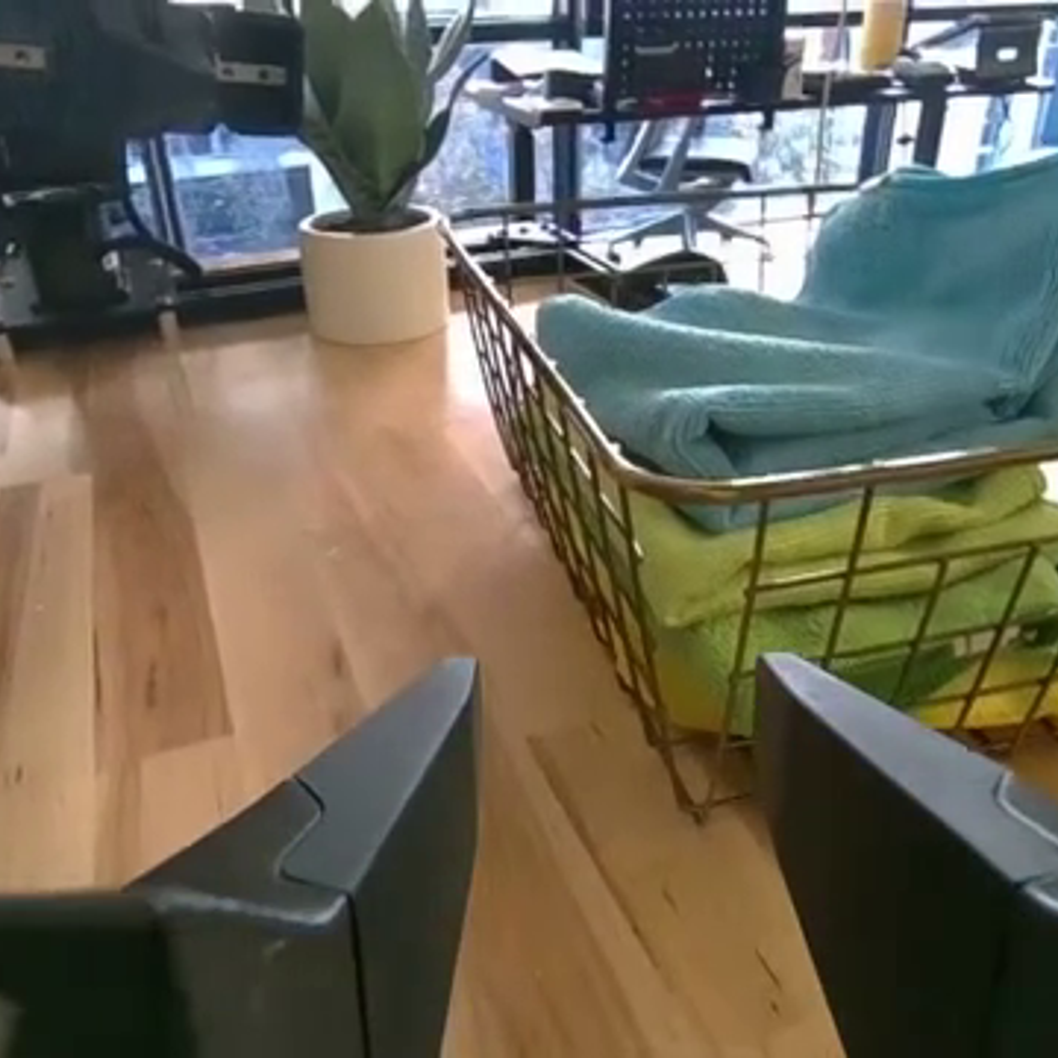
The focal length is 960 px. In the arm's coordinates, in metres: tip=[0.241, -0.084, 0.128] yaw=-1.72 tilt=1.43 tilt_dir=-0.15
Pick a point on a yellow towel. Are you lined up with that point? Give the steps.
Yellow towel: pixel (1027, 683)
Where the gripper would land, going straight down: below the image
Offset right in the image ≈ 0.133 m
Offset up in the image ≈ 0.139 m
Image right, in the arm's axes = (cos(yaw), sin(yaw)) = (cos(-1.72), sin(-1.72)) = (-0.149, -0.989)
Image up, in the arm's axes = (-sin(yaw), cos(yaw)) = (0.989, -0.149)
Move = offset right × image right + offset up × image up = 0.133 × (-0.149, -0.989) + 0.139 × (0.989, -0.149) = (0.118, -0.152) m
Target = tip + move = (0.241, -0.084) + (0.118, -0.152) = (0.359, -0.236) m
Length of the move = √(0.118² + (-0.152)²) = 0.192 m
Lined up (within 0.02 m)? 0.192 ≥ 0.02, so no
